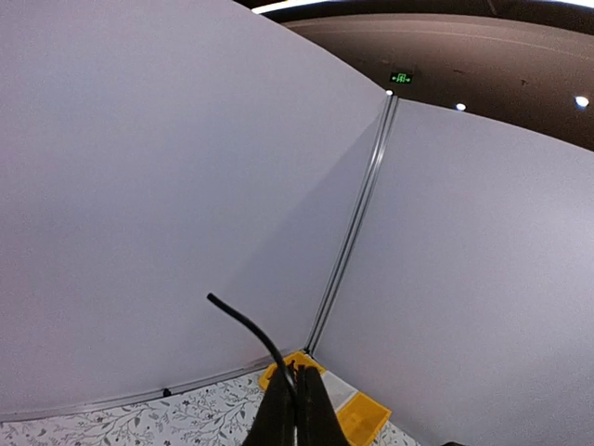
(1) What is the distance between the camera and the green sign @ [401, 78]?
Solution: 139 inches.
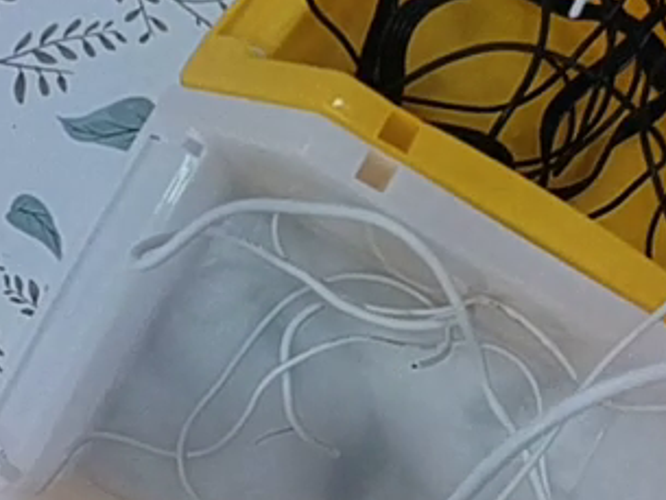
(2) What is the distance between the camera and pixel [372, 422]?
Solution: 9 inches.
